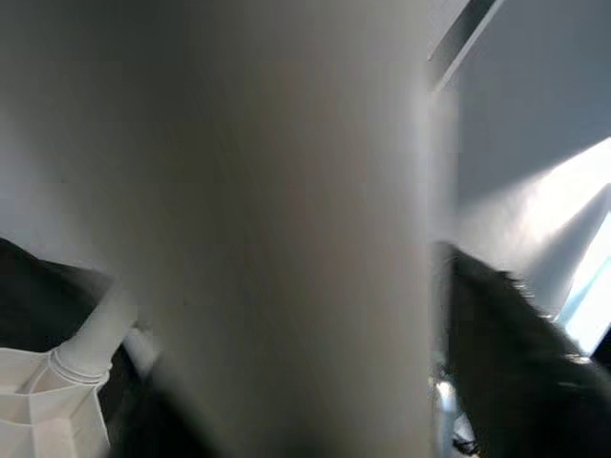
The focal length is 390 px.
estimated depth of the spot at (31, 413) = 31.9 centimetres
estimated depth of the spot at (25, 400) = 31.8 centimetres
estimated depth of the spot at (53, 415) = 34.7 centimetres
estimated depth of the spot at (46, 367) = 35.3 centimetres
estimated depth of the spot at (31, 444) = 30.0 centimetres
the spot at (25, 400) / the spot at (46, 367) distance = 3.8 centimetres
